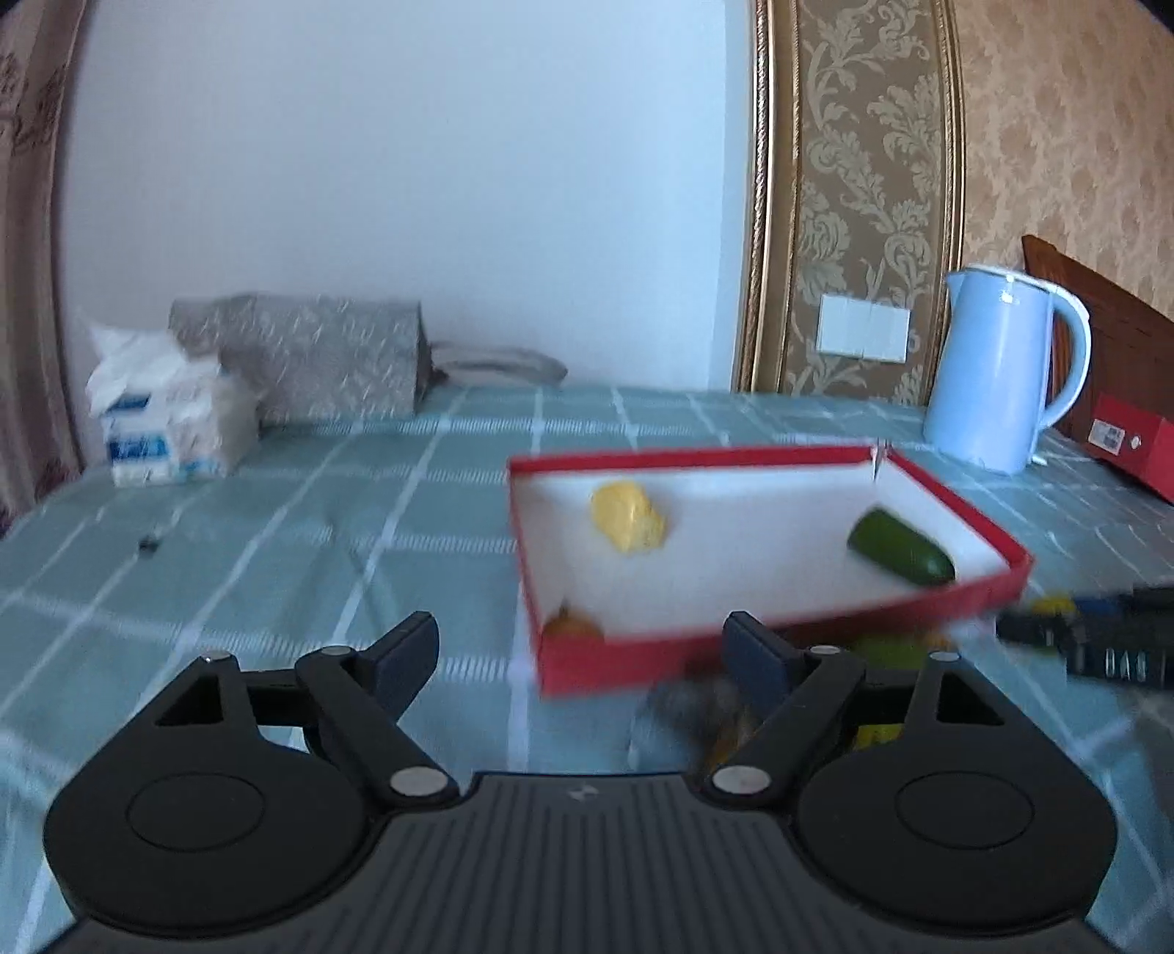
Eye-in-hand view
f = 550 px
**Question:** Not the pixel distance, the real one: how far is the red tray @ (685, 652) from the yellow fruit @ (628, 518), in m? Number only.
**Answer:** 0.112

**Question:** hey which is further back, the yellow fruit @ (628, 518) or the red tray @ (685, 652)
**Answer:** yellow fruit

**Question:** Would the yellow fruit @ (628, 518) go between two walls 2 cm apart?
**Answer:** No

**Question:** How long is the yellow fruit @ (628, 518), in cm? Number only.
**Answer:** 5.0

